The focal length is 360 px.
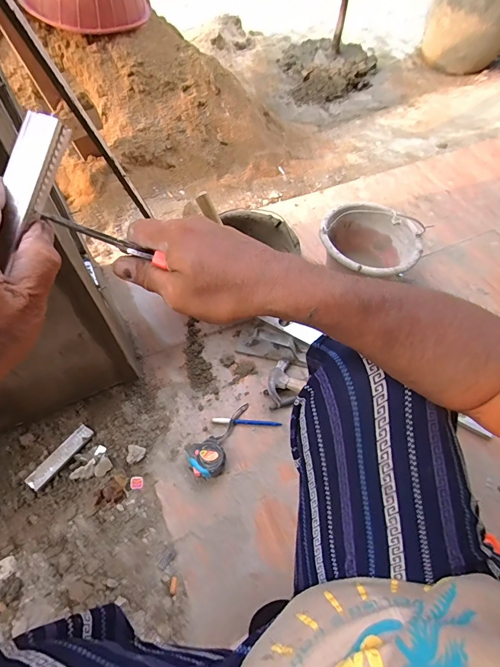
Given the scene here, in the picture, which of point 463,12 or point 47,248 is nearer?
point 47,248

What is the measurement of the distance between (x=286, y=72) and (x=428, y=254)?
167.7cm

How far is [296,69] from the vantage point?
2.106m

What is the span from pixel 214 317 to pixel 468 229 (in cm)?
122.3

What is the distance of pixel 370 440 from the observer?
349 mm

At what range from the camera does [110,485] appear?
2.237 ft

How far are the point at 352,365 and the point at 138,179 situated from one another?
3.629 feet

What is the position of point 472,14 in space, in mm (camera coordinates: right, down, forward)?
(1205, -1728, 1957)

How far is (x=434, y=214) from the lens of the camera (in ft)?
3.946

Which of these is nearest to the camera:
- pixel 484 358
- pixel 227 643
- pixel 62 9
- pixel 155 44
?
pixel 484 358

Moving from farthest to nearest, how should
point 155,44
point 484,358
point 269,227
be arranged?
point 155,44 → point 269,227 → point 484,358

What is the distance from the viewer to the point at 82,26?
1.130 metres

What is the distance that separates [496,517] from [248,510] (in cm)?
48.5

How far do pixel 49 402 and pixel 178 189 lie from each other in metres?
0.834

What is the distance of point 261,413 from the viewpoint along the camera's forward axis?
0.803 metres

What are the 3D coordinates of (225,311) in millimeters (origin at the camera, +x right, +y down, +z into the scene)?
(-19, -17, 277)

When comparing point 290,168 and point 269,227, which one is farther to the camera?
point 290,168

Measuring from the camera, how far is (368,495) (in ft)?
1.159

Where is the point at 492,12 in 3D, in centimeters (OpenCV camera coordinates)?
(128.2, -169.5, 190.8)

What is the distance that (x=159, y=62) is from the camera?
1.242 meters

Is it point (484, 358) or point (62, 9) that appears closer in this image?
point (484, 358)

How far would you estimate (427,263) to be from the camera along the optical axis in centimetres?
105.5

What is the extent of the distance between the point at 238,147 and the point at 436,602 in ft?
4.564
